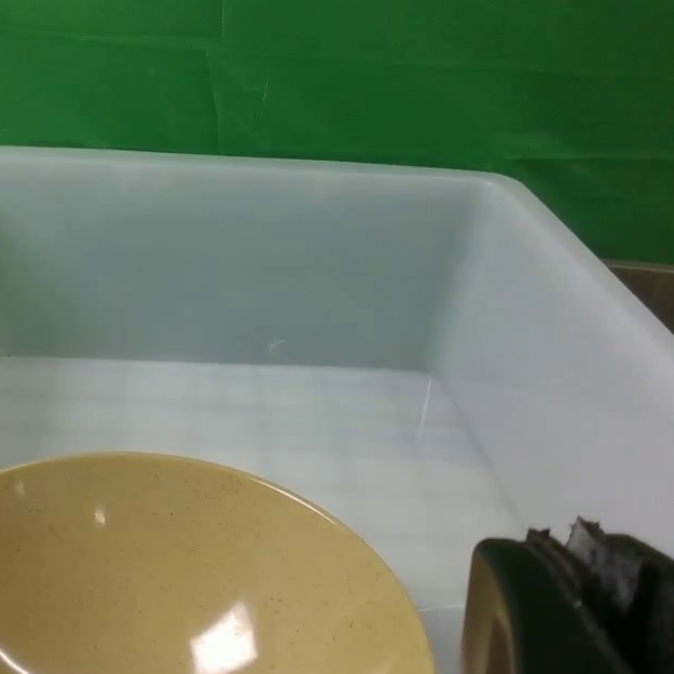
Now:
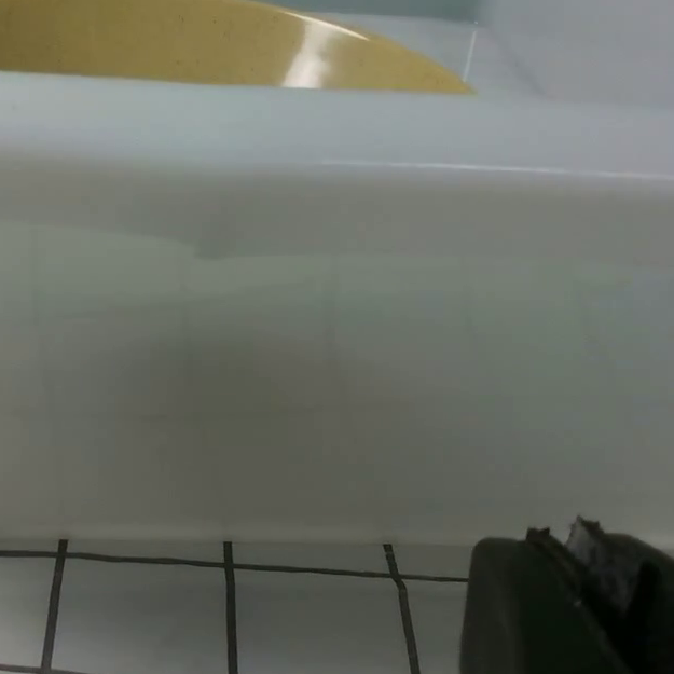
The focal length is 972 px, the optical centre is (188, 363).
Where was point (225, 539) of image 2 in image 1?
out of view
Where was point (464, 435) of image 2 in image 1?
out of view
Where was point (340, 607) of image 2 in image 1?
out of view
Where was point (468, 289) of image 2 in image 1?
out of view
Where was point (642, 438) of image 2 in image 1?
out of view
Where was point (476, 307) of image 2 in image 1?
out of view
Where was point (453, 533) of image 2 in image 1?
out of view
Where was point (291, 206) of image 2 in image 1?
out of view
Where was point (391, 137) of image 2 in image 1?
out of view
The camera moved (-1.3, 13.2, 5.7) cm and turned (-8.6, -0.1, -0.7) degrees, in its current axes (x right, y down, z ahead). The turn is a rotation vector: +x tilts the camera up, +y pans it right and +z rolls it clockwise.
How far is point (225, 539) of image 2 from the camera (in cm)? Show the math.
Match in image 1: out of view, so can't triangulate
Estimated depth ≈ 28.5 cm
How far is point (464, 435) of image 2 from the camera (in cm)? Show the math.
Match in image 1: out of view, so can't triangulate
Estimated depth ≈ 24.8 cm
